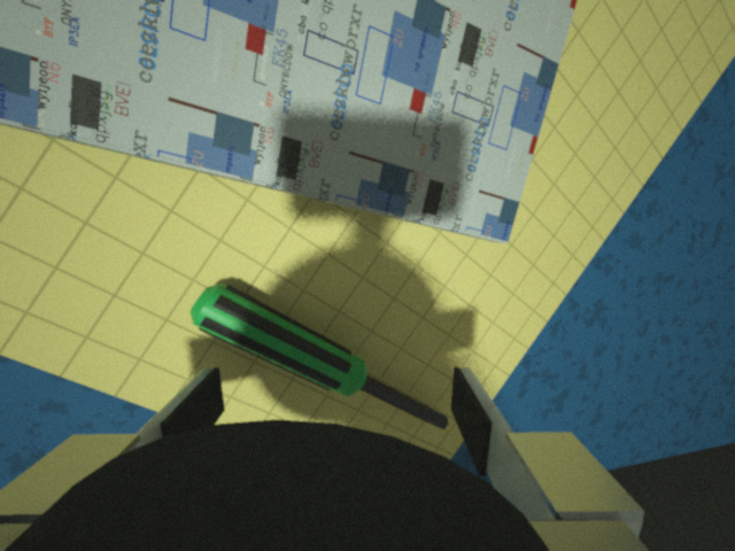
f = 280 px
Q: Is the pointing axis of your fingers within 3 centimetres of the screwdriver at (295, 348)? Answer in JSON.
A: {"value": true}
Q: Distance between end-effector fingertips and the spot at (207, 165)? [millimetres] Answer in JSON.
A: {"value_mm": 81}
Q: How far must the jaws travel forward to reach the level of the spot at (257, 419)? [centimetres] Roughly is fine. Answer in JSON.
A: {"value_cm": 2}
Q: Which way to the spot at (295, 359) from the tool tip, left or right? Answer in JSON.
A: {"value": "left"}
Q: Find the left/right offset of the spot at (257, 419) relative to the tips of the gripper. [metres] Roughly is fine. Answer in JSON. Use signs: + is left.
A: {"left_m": 0.04}
